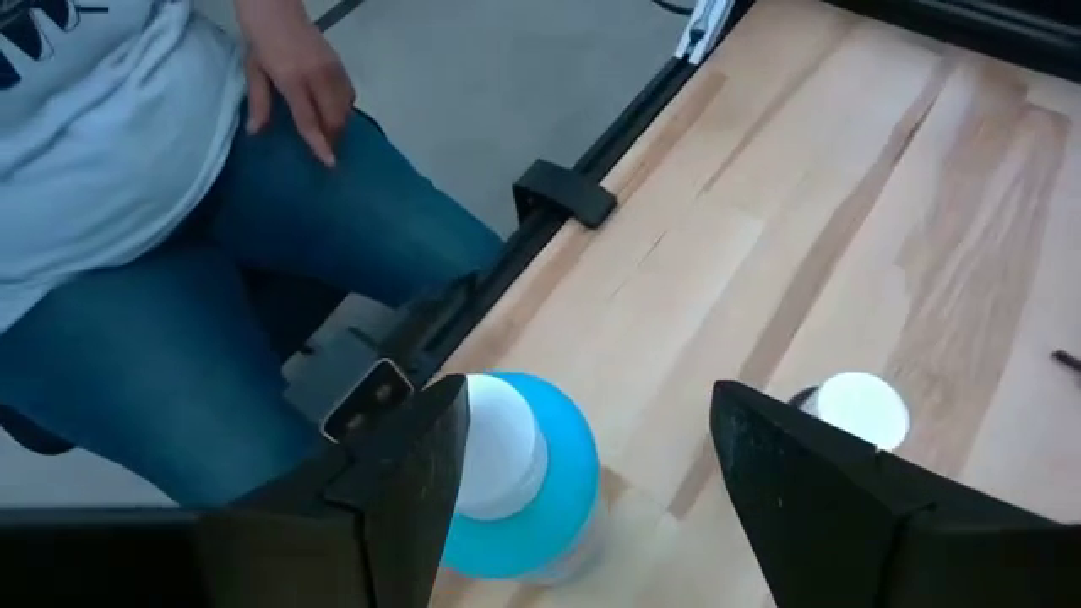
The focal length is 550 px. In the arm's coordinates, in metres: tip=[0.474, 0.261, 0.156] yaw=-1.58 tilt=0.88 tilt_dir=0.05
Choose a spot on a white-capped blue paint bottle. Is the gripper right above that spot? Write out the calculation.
White-capped blue paint bottle: pixel (527, 522)
Spot straight below the gripper: (592, 449)
Offset right in the picture ≈ -0.017 m
Offset up in the picture ≈ -0.018 m
Picture right, in the arm's axes = (cos(yaw), sin(yaw)) = (cos(-1.58), sin(-1.58)) = (-0.009, -1.000)
Picture up, in the arm's axes = (-sin(yaw), cos(yaw)) = (1.000, -0.009)
Move = offset right × picture right + offset up × picture up = -0.017 × (-0.009, -1.000) + (-0.018) × (1.000, -0.009) = (-0.018, 0.017) m
New position = tip + move = (0.474, 0.261) + (-0.018, 0.017) = (0.456, 0.278) m
Length of the move = √((-0.018)² + 0.017²) = 0.025 m
Lined up (within 0.02 m)? 0.025 ≥ 0.02, so no
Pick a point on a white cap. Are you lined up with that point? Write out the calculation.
White cap: pixel (504, 466)
Spot straight below the gripper: (592, 449)
Offset right in the picture ≈ -0.020 m
Offset up in the picture ≈ -0.009 m
Picture right, in the arm's axes = (cos(yaw), sin(yaw)) = (cos(-1.58), sin(-1.58)) = (-0.009, -1.000)
Picture up, in the arm's axes = (-sin(yaw), cos(yaw)) = (1.000, -0.009)
Move = offset right × picture right + offset up × picture up = -0.020 × (-0.009, -1.000) + (-0.009) × (1.000, -0.009) = (-0.009, 0.020) m
New position = tip + move = (0.474, 0.261) + (-0.009, 0.020) = (0.465, 0.281) m
Length of the move = √((-0.009)² + 0.020²) = 0.022 m
Lined up (within 0.02 m)? 0.022 ≥ 0.02, so no
